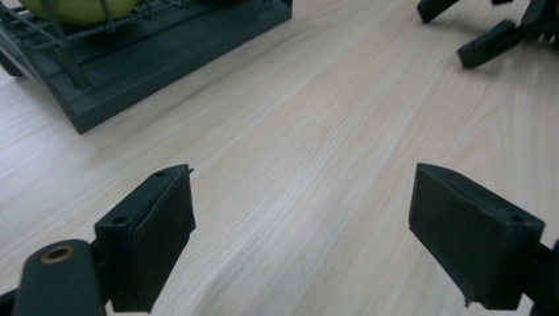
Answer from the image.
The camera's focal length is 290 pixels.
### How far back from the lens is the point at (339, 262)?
Roughly 13.2 cm from the viewpoint.

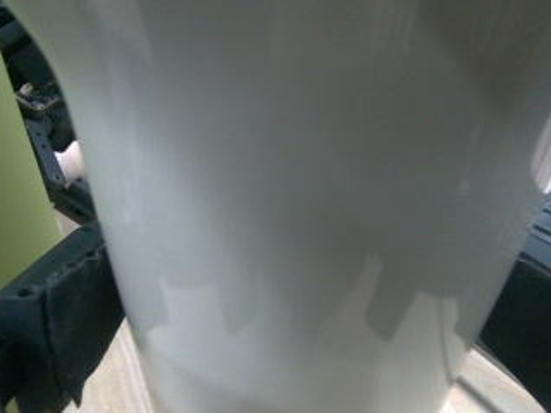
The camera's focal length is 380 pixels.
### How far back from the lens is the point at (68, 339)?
Roughly 6.5 cm from the viewpoint.

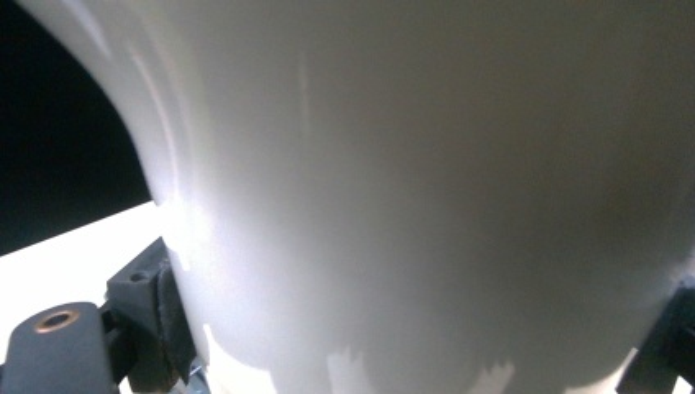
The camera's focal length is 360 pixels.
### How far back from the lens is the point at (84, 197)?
Roughly 49.0 cm from the viewpoint.

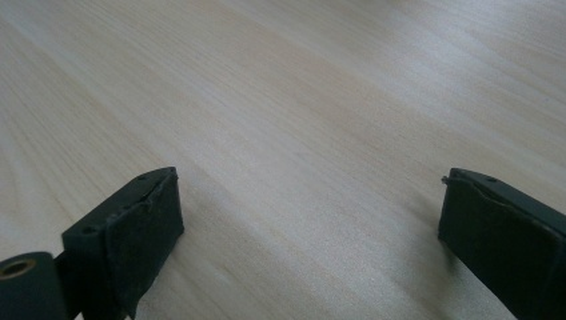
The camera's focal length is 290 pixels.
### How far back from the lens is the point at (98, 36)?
Roughly 14.4 cm from the viewpoint.

